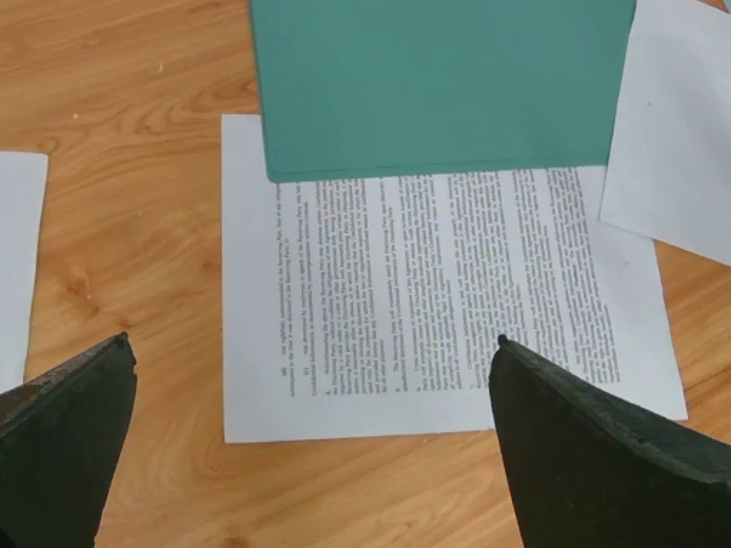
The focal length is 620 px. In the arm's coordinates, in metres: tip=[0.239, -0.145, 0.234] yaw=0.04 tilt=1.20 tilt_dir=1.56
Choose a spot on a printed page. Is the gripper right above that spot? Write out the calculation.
Printed page: pixel (384, 271)
Where the gripper would land: (263, 420)
Error right in the picture ≈ 0.073 m
Error up in the picture ≈ 0.093 m
Picture right, in the arm's axes = (cos(yaw), sin(yaw)) = (cos(0.04), sin(0.04)) = (0.999, 0.040)
Picture up, in the arm's axes = (-sin(yaw), cos(yaw)) = (-0.040, 0.999)
Move = error right × picture right + error up × picture up = 0.073 × (0.999, 0.040) + 0.093 × (-0.040, 0.999) = (0.069, 0.096) m
Goal = tip + move = (0.239, -0.145) + (0.069, 0.096) = (0.308, -0.049) m
Distance to move = √(0.069² + 0.096²) = 0.118 m
Lined up (within 0.02 m)? 0.118 ≥ 0.02, so no
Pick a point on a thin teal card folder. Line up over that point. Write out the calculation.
Thin teal card folder: pixel (442, 35)
Where the gripper would land: (263, 420)
Error right in the picture ≈ 0.120 m
Error up in the picture ≈ 0.273 m
Picture right, in the arm's axes = (cos(yaw), sin(yaw)) = (cos(0.04), sin(0.04)) = (0.999, 0.040)
Picture up, in the arm's axes = (-sin(yaw), cos(yaw)) = (-0.040, 0.999)
Move = error right × picture right + error up × picture up = 0.120 × (0.999, 0.040) + 0.273 × (-0.040, 0.999) = (0.109, 0.278) m
Goal = tip + move = (0.239, -0.145) + (0.109, 0.278) = (0.348, 0.133) m
Distance to move = √(0.109² + 0.278²) = 0.299 m
Lined up before the move (within 0.02 m)? 0.299 ≥ 0.02, so no
